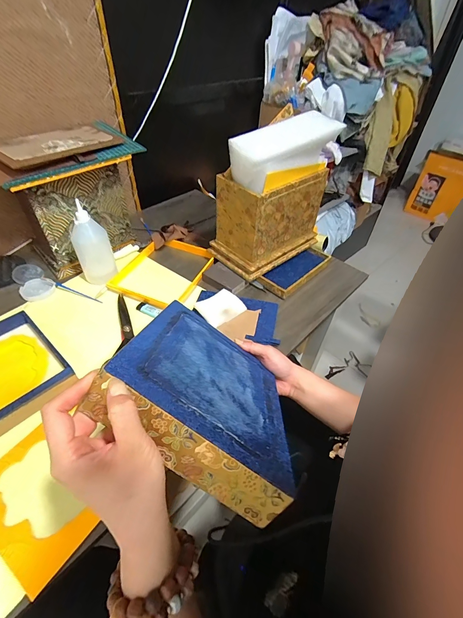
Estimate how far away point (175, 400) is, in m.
0.35
